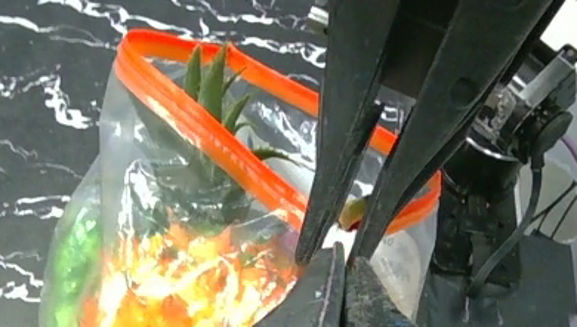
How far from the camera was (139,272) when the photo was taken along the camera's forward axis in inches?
9.16

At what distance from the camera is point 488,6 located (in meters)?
0.162

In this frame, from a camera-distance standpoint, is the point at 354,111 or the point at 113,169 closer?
the point at 354,111

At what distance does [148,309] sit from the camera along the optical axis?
226 millimetres

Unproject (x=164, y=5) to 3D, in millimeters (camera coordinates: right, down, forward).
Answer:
(-115, -149, 627)

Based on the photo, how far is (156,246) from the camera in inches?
9.32

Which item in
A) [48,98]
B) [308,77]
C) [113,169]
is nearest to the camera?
[113,169]

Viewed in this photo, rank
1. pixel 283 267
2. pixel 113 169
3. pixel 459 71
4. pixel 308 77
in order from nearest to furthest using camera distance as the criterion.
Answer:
pixel 459 71
pixel 283 267
pixel 113 169
pixel 308 77

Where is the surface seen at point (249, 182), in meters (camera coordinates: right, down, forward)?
(-0.014, 0.007, 0.238)

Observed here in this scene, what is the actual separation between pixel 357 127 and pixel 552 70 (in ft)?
0.841

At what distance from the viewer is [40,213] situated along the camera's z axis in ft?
1.524

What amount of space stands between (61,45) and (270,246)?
0.413 m

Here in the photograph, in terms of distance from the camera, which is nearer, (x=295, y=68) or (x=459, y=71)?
(x=459, y=71)

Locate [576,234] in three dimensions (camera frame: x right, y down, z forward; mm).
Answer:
(236, 58, 500)

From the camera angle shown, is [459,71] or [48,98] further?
[48,98]

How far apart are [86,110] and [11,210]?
10.5cm

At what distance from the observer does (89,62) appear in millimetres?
566

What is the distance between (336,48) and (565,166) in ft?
1.406

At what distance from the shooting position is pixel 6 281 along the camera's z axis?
43.0 cm

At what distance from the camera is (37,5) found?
60.5 centimetres

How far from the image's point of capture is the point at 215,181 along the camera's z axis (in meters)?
0.243

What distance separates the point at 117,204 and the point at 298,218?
69mm

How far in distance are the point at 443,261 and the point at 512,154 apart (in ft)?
0.306
